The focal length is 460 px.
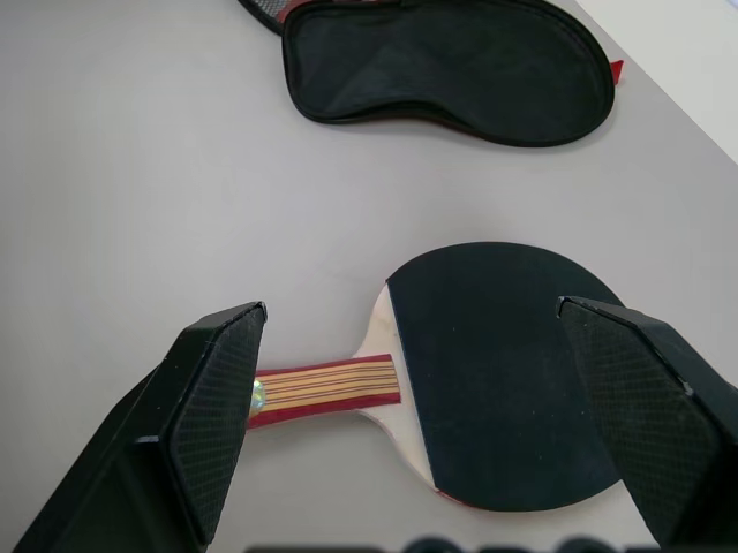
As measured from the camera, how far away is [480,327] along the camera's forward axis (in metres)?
0.225

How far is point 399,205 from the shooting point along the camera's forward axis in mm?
292

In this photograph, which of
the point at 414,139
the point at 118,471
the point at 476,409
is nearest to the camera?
the point at 118,471

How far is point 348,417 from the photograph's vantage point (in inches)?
8.35

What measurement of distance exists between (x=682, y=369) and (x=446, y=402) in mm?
144

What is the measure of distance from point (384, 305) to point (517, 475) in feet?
0.317

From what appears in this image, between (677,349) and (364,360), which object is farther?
(364,360)

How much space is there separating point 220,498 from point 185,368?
0.025 meters

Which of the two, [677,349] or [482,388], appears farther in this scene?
[482,388]

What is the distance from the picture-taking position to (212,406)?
72 millimetres

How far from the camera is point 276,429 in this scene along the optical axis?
0.204 metres

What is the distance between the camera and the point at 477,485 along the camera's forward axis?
191 millimetres

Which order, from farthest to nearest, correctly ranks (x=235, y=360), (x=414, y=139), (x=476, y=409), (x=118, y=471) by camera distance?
(x=414, y=139)
(x=476, y=409)
(x=235, y=360)
(x=118, y=471)

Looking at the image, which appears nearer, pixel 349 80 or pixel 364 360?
pixel 364 360

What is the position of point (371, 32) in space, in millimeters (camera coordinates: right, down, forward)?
(6, -196, 363)

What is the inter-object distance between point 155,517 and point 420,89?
1.084ft

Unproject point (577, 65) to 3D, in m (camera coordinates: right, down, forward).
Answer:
(0.176, -0.175, 0.373)

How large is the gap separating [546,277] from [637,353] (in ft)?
0.593

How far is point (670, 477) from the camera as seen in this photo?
67mm

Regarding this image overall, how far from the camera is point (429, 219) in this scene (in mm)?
288

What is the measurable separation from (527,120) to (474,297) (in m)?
0.178

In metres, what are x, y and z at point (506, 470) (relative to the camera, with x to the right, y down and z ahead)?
(0.061, 0.084, 0.194)

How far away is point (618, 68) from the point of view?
38.7cm
